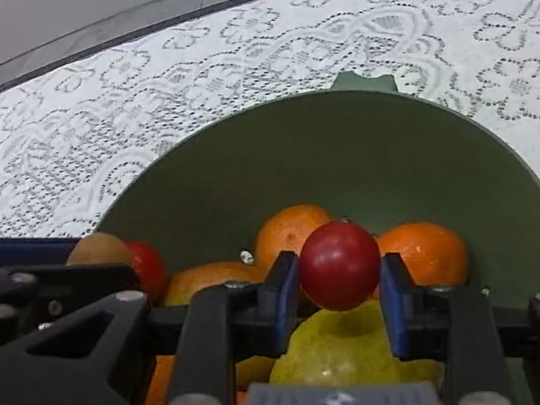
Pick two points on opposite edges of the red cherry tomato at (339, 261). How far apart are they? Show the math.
True size ≈ 2.7 cm
Endpoints: (339, 220), (339, 310)
Size in pixels = 310 − 220 = 90 px
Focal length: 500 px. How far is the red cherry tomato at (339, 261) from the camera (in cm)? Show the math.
Distance from the camera = focal length × true size ÷ size in pixels = 500 × 2.7 ÷ 90 = 15.0 cm
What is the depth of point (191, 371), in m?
0.064
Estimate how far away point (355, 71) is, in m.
0.382
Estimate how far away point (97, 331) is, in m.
0.076
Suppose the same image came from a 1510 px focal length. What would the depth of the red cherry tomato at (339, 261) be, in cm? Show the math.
Distance from the camera = focal length × true size ÷ size in pixels = 1510 × 2.7 ÷ 90 = 45.3 cm
